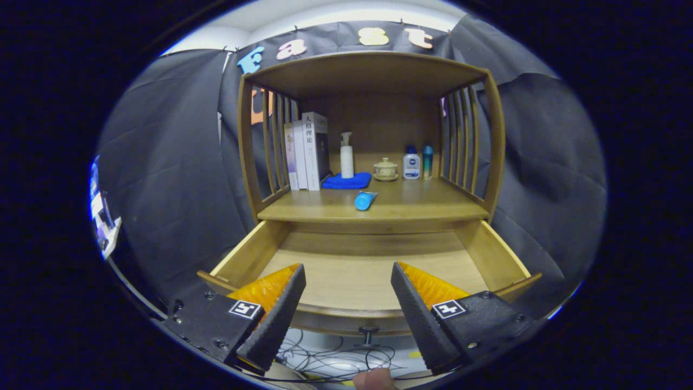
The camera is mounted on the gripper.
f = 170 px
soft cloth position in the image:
(346, 181)
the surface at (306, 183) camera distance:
0.525 metres
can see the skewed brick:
0
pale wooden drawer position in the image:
(368, 276)
